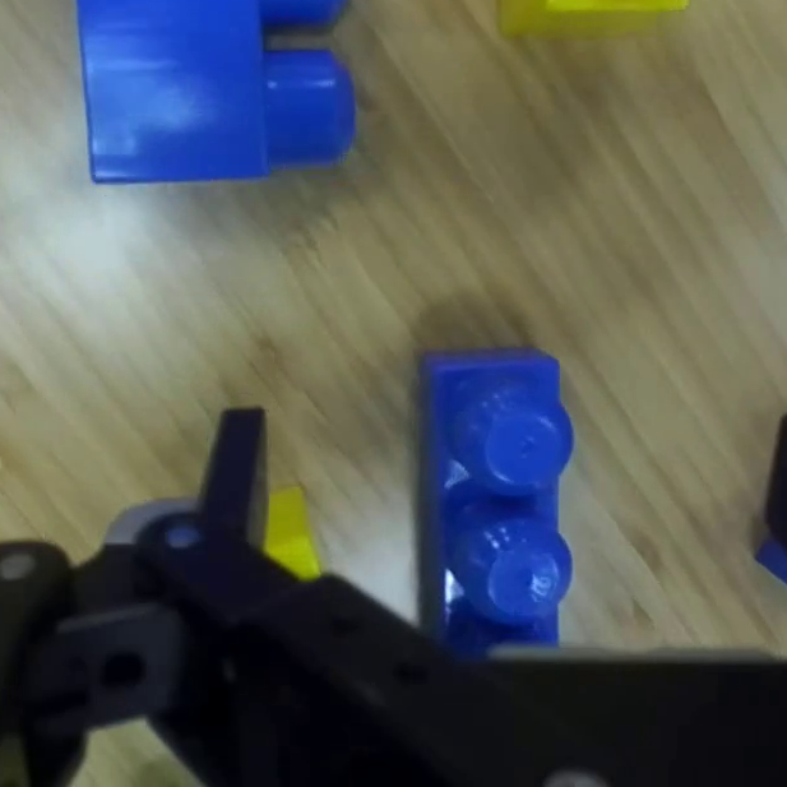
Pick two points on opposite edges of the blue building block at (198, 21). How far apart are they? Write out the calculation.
True span ≈ 5.4 cm
Opposite edges: (79, 27), (335, 16)
Apparent span = √((335 - 79)² + (27 - 16)²) = 256 px
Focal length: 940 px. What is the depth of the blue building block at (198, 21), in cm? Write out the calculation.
Distance from the camera = focal length · true span / apparent span = 940 · 5.4 / 256 = 19.8 cm
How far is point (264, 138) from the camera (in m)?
0.200
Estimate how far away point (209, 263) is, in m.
0.231
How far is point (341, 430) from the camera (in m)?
0.240
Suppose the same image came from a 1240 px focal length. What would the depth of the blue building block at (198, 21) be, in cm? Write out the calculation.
Distance from the camera = focal length · true span / apparent span = 1240 · 5.4 / 256 = 26.2 cm
